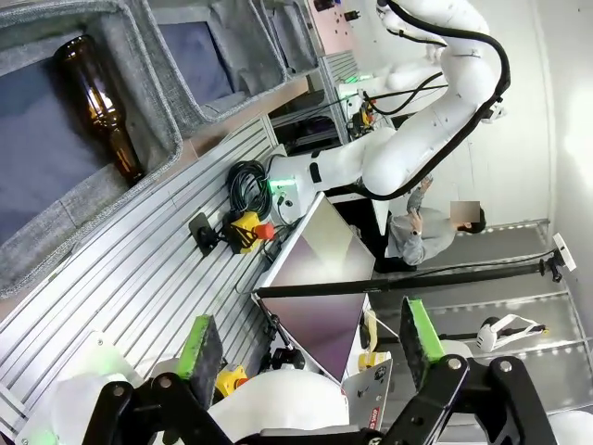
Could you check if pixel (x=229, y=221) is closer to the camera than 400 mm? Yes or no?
No.

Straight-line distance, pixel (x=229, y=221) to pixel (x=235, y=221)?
About 2.1 cm, straight-line.

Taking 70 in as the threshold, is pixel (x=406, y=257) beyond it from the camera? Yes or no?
Yes.

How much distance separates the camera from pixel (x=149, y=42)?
The camera is 33.8 cm from pixel (x=149, y=42).

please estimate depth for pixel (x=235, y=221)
Maybe 78.9 cm.

